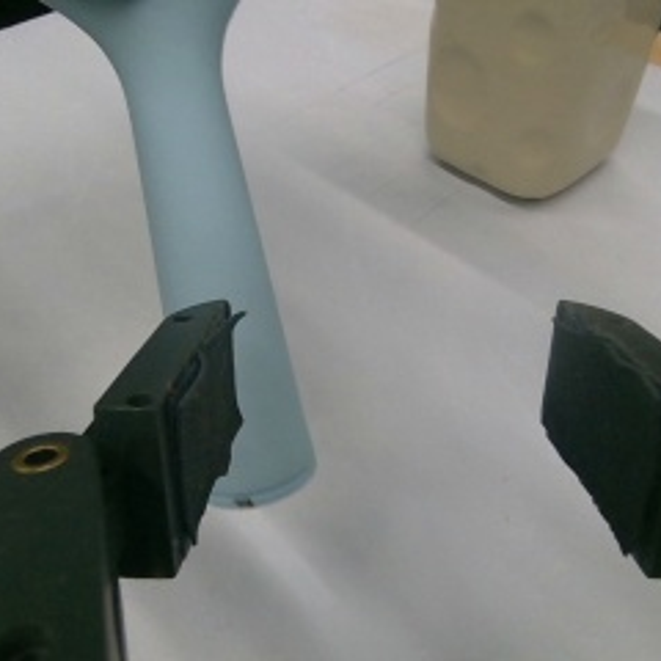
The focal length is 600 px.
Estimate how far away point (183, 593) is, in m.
0.177
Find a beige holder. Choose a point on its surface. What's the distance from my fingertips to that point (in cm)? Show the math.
Where the fingertips would meet: pixel (390, 365), depth ~ 11.2 cm
Beige holder: pixel (541, 84), depth ~ 23.8 cm
Forward = object depth - fingertip depth = 23.8 - 11.2 = 12.6 cm
Right of the fingertips ~ 7.0 cm
Down from the fingertips ~ -10.5 cm
Distance = sqrt(forward**2 + right**2 + down**2) = sqrt(12.6**2 + 7.0**2 + (-10.5)**2) = 17.8 cm
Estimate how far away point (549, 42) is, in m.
0.226
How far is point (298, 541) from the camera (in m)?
0.186
